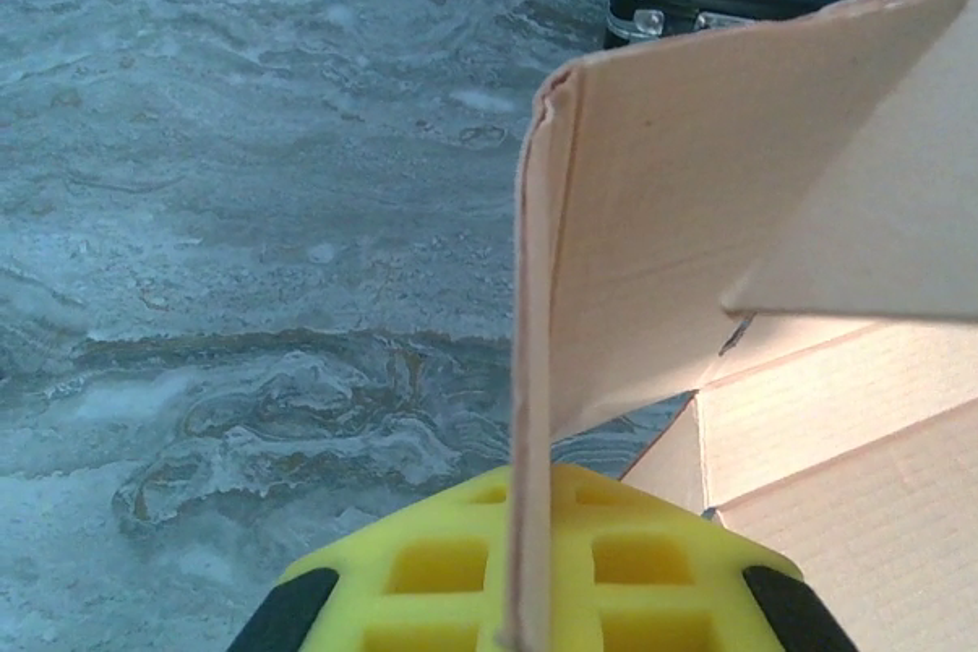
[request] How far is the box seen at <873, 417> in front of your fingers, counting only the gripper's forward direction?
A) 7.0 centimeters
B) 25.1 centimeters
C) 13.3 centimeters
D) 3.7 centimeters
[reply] A
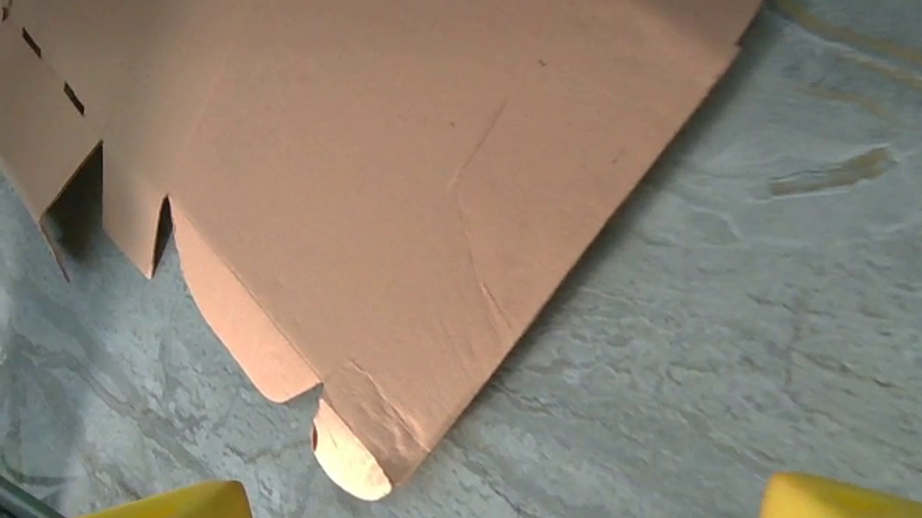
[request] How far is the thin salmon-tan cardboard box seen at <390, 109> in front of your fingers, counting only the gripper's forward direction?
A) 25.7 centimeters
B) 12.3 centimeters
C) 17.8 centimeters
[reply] B
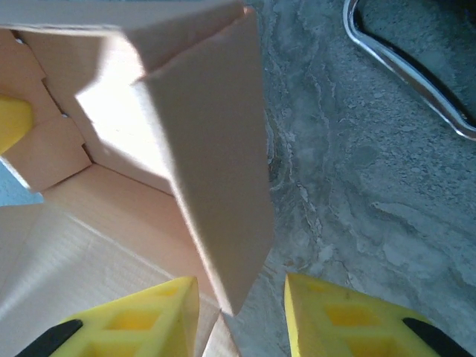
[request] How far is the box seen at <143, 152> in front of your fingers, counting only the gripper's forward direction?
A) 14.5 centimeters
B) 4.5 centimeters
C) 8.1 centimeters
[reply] C
